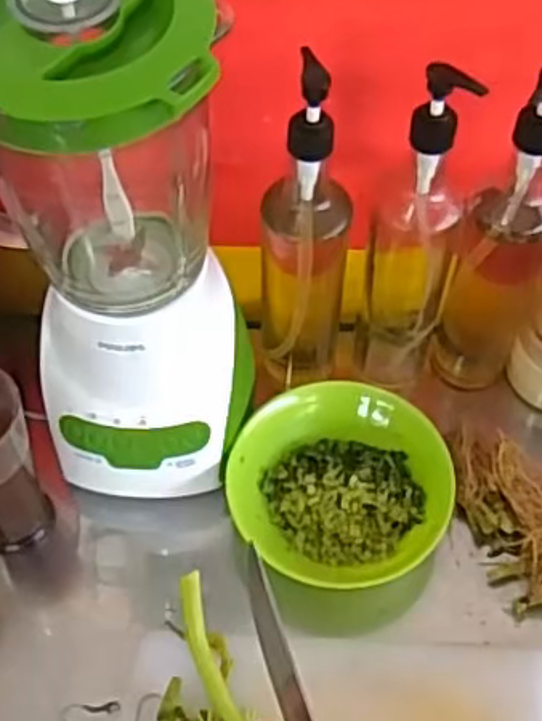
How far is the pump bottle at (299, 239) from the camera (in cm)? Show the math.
Edges: (306, 45), (306, 383)
True size: about 25.8 cm
Size in pixels = 383 - 45 = 338 px
Focal length: about 910 px
Depth = focal length * true size / size in pixels = 910 * 25.8 / 338 = 69.5 cm
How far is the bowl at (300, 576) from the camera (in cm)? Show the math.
Edges: (339, 381), (339, 634)
True size: about 19.4 cm
Size in pixels = 634 - 381 = 253 px
Depth = focal length * true size / size in pixels = 910 * 19.4 / 253 = 69.8 cm
